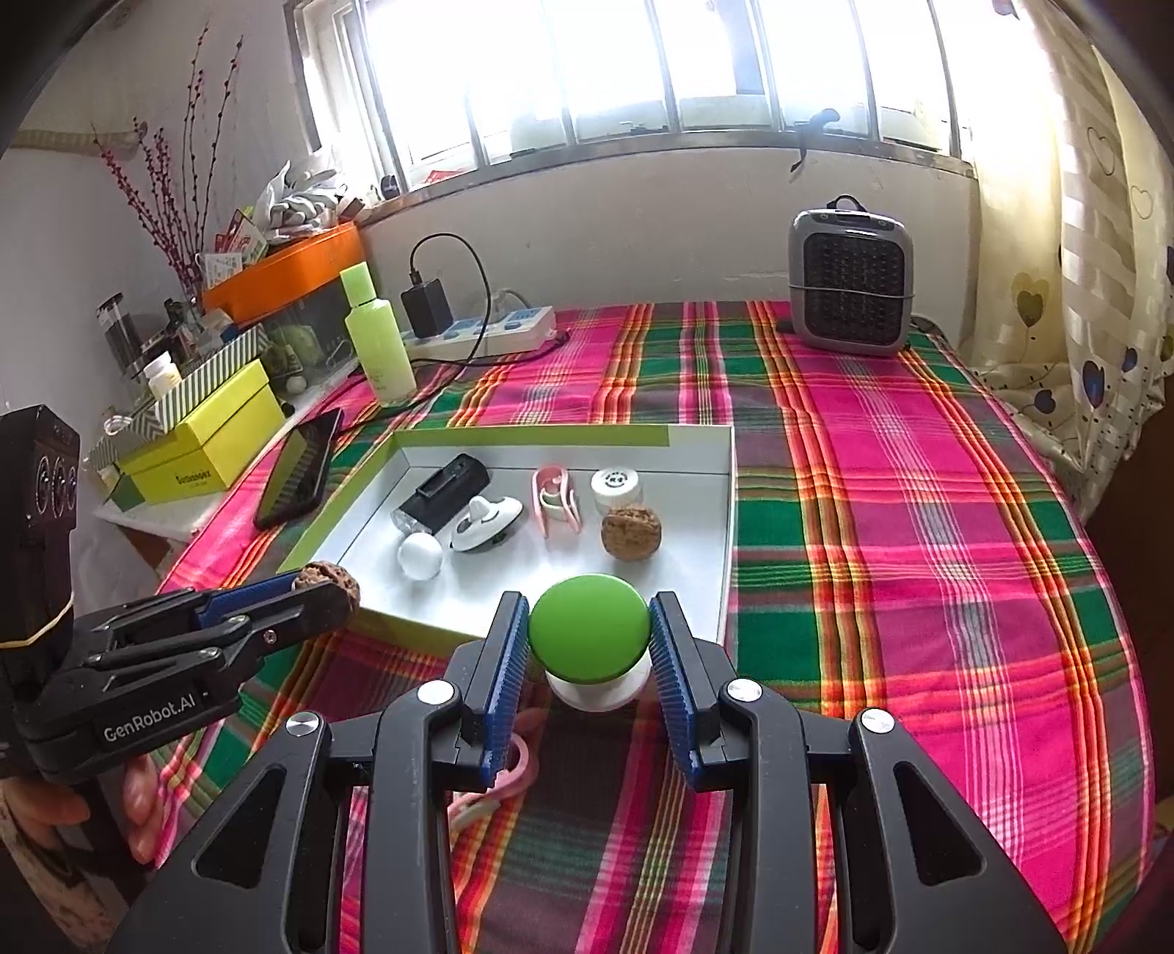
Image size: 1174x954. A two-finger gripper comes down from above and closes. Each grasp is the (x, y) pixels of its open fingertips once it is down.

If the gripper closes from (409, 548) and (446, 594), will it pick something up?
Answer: Yes

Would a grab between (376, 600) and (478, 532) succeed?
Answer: No

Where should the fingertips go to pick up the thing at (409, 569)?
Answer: [[395, 574], [461, 564]]

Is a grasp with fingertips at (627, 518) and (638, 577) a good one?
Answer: Yes

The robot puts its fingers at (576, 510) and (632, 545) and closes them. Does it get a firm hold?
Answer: No

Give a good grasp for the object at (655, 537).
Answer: [[580, 545], [688, 542]]

